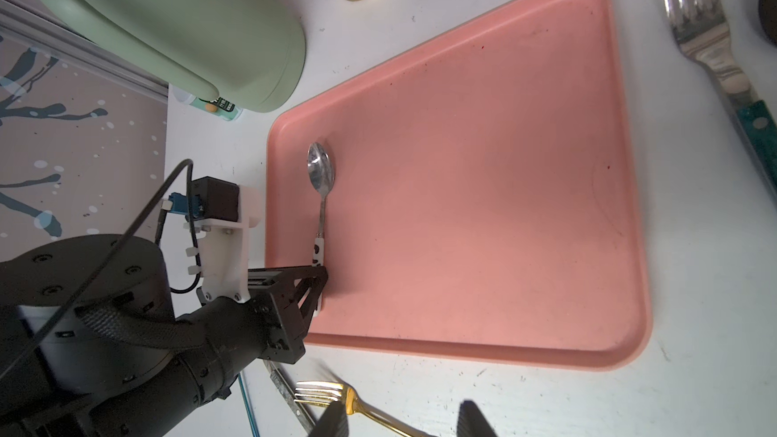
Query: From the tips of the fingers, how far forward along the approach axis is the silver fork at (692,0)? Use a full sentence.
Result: The fingertips would draw even with the silver fork at (692,0) after a forward move of 182mm.
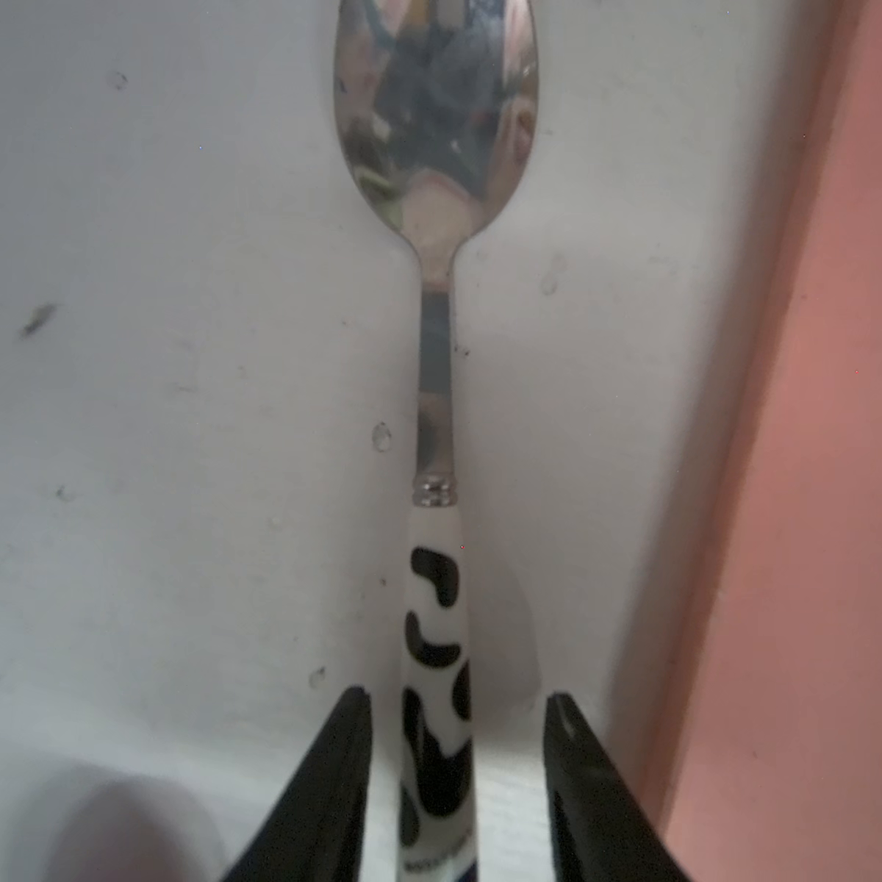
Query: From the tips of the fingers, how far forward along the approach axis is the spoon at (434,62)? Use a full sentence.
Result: The fingertips would draw even with the spoon at (434,62) after a forward move of 49mm.
